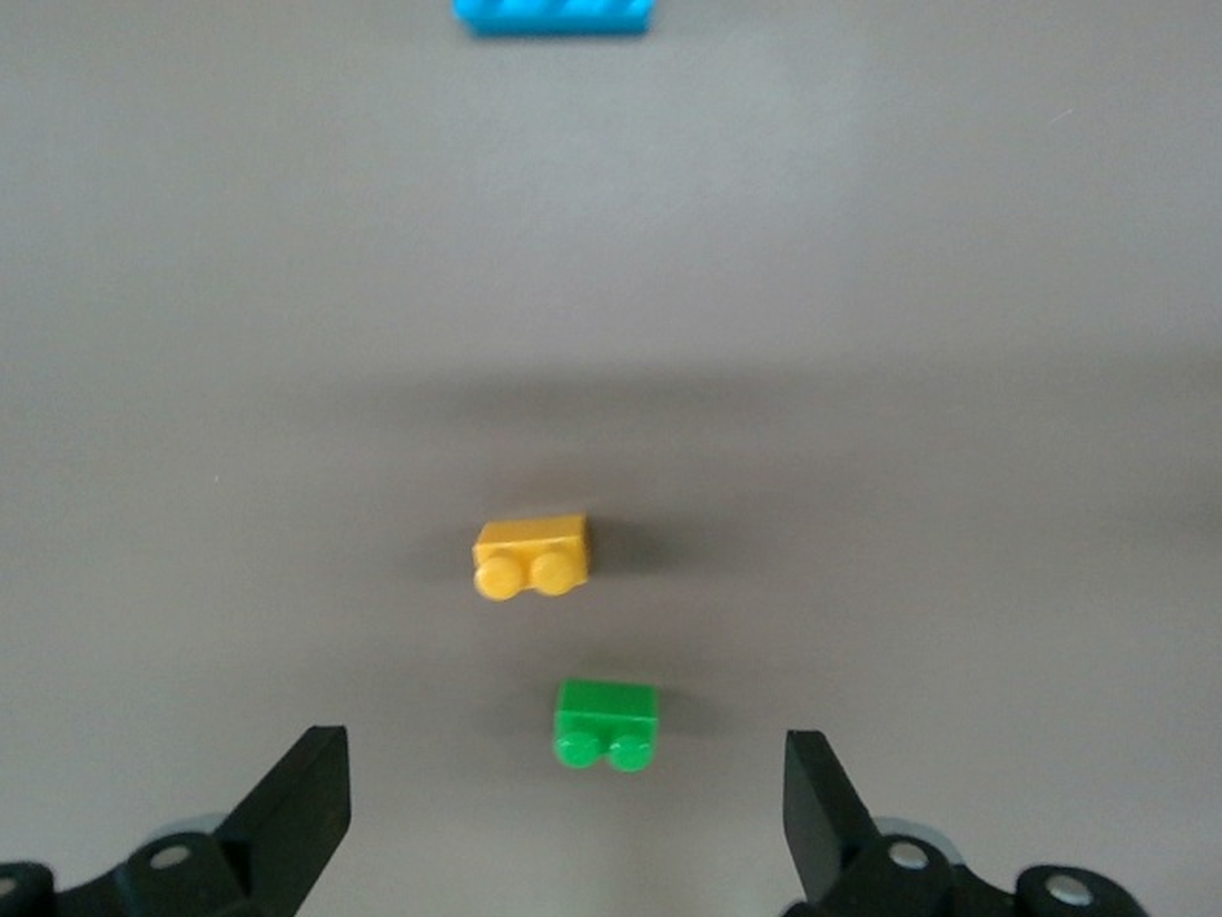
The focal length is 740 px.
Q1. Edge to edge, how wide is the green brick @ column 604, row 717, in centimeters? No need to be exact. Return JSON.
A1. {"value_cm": 6}

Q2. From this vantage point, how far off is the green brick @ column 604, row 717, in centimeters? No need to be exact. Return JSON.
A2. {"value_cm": 47}

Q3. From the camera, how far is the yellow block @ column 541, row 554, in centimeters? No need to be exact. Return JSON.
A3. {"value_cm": 43}

